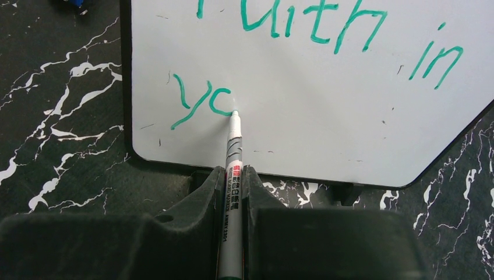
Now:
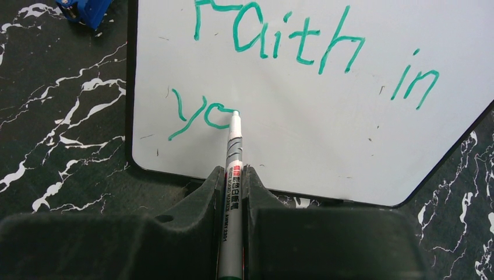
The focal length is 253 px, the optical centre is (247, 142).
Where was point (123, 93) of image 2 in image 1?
[117, 78]
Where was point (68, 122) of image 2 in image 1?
[59, 113]
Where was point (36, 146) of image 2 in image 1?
[26, 140]
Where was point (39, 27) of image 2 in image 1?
[15, 5]
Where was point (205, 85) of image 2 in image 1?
[210, 69]
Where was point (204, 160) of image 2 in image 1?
[209, 149]
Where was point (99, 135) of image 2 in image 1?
[94, 125]
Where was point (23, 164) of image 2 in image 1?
[13, 160]
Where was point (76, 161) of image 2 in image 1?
[71, 155]
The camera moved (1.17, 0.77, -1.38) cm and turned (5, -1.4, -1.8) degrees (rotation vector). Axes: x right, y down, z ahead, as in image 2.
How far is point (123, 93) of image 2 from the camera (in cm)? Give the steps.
Same point in image 1: (117, 78)
Lens distortion: small
Without the rotation = (117, 78) rotated by (-5, 1.4, 1.8) degrees = (129, 98)
Disparity in x = 129 - 123 = 6 px, too small to triangulate
Estimated depth ≈ 27.1 cm
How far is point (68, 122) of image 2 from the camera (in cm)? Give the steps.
Same point in image 1: (59, 113)
Lens distortion: small
Without the rotation = (59, 113) rotated by (-5, 1.4, 1.8) degrees = (70, 130)
Disparity in y = 130 - 122 = 8 px, too small to triangulate
Estimated depth ≈ 24.8 cm
